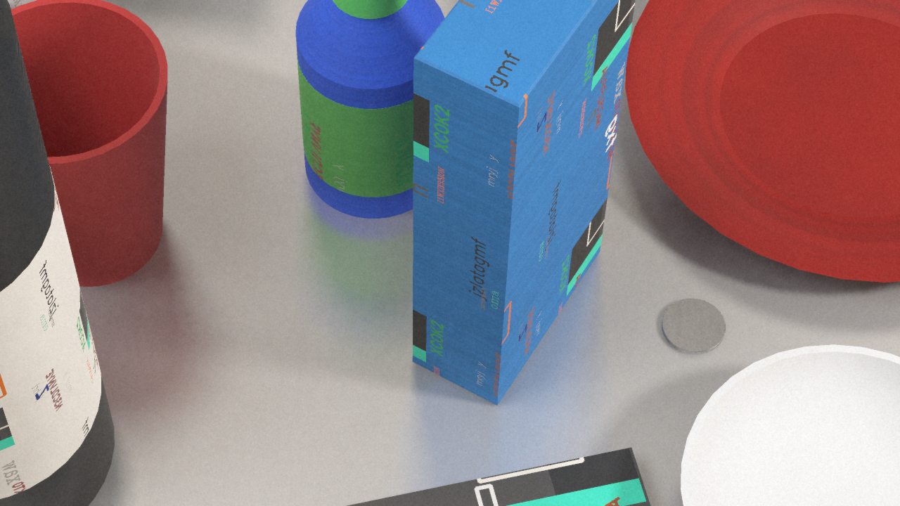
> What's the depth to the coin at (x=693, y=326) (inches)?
30.9
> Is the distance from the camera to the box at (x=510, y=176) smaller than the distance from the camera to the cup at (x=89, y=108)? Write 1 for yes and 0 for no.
1
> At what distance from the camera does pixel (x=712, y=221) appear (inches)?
31.2
